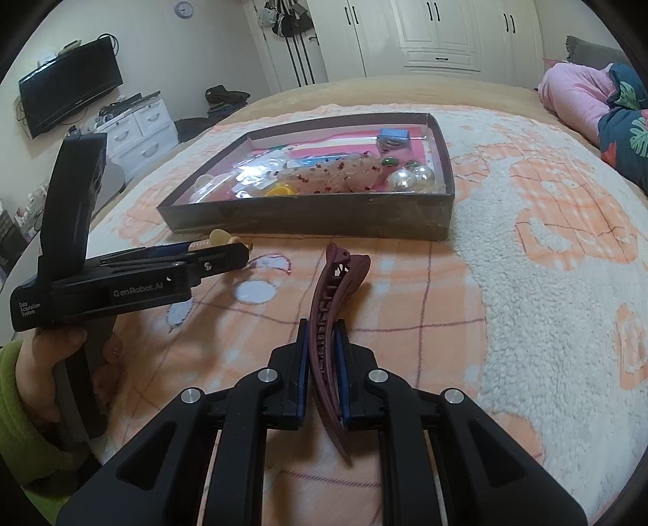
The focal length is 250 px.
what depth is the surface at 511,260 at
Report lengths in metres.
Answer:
0.129
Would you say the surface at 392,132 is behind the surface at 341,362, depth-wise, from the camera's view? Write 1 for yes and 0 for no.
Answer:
1
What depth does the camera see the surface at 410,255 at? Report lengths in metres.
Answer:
0.161
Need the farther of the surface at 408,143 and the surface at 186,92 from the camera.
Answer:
surface at 186,92
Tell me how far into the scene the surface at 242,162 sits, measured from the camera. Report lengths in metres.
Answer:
0.358
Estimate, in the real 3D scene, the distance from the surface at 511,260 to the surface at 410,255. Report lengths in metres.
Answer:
0.073
